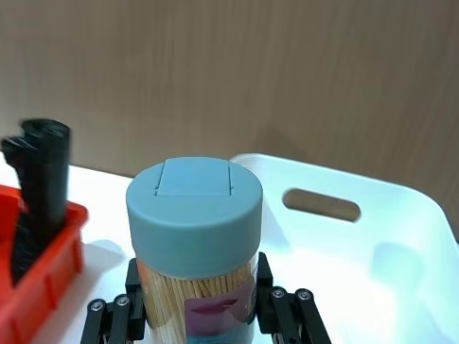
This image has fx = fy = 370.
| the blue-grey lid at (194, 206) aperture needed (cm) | 3.9 |
